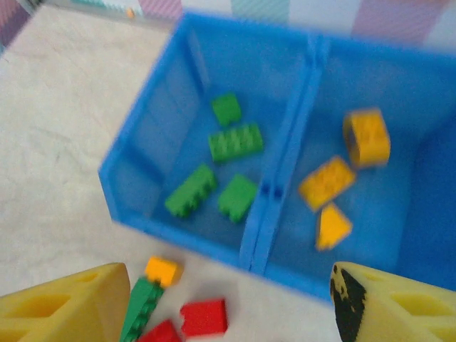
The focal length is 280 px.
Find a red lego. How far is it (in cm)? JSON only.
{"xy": [204, 317], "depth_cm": 26.9}
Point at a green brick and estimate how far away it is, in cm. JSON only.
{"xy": [239, 142], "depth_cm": 33.9}
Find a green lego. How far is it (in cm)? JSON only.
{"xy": [186, 199], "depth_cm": 31.2}
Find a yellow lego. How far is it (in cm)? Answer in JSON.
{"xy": [366, 137], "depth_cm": 30.0}
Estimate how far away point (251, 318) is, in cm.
29.2
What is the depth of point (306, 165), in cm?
33.9
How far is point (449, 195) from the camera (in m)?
0.240
